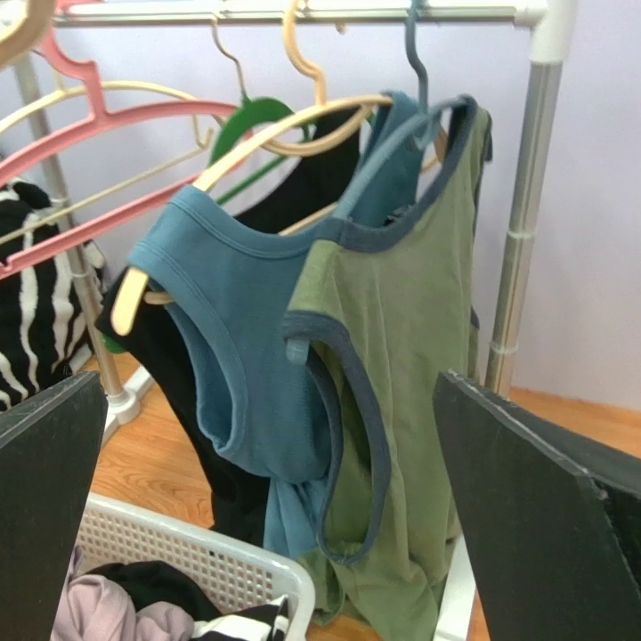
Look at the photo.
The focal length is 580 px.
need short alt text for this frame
Sleeveless tops hang on a clothing rack beside a laundry basket, seen between two dark gripper fingers.
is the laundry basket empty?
No, there are clothes in it.
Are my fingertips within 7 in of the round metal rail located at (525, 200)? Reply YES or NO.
NO
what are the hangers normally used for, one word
Hanging
